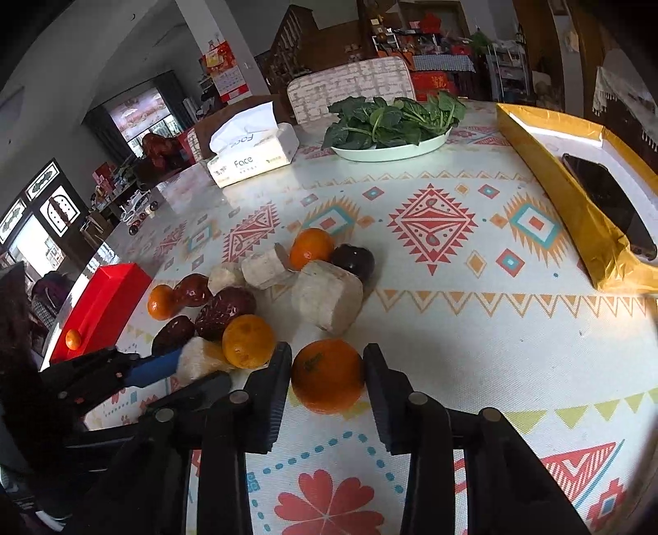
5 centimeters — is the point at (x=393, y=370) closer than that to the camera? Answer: No.
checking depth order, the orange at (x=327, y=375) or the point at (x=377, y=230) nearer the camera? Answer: The orange at (x=327, y=375).
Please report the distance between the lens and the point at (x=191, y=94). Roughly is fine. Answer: Around 456 centimeters.
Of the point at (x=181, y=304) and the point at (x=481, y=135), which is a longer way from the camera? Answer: The point at (x=481, y=135).
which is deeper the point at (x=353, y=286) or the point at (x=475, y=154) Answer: The point at (x=475, y=154).
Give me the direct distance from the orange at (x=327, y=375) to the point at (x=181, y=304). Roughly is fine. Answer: Around 17 centimeters.
